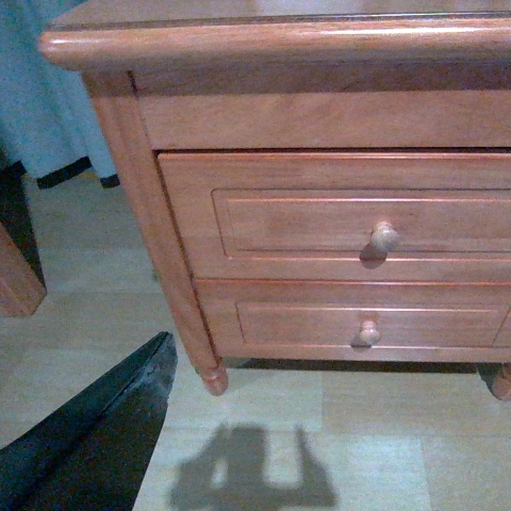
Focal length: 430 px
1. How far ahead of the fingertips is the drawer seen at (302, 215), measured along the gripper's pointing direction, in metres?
approximately 0.259 metres
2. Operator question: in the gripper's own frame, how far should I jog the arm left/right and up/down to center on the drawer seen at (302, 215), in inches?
left: 0.4 inches, then down: 3.1 inches
